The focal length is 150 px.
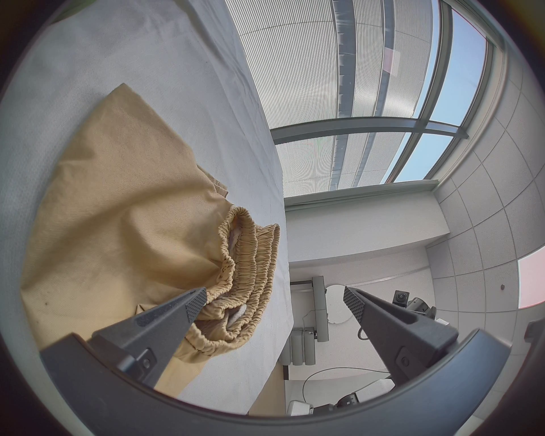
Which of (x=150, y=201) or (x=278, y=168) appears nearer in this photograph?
(x=150, y=201)

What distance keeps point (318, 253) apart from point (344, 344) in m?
1.911

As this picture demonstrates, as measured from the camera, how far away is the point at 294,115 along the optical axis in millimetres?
1105

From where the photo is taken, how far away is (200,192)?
6.12 inches

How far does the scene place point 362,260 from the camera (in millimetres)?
2317

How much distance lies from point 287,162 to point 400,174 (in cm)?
176.6

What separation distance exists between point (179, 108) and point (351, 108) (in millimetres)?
1441

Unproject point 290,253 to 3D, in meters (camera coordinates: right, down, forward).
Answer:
(0.252, 0.484, 1.969)

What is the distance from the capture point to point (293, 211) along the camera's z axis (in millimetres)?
2137

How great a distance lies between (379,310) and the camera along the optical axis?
0.052 m

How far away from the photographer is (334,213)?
2.002 meters

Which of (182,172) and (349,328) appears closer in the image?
(182,172)

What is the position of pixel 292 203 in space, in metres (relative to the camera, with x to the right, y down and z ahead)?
(0.277, -0.202, 2.033)

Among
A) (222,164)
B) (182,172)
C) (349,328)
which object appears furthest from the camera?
(349,328)

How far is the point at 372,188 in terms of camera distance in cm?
182.3

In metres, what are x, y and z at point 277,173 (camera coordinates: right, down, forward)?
(0.037, -0.343, 1.096)

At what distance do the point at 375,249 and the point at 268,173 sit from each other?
1.837 metres

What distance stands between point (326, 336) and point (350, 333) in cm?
68.4

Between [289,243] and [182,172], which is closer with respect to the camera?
[182,172]

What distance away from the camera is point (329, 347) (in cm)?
197.8

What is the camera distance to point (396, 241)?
1.660 meters

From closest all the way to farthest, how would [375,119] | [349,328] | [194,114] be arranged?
[194,114] → [375,119] → [349,328]

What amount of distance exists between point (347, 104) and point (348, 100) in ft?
0.132
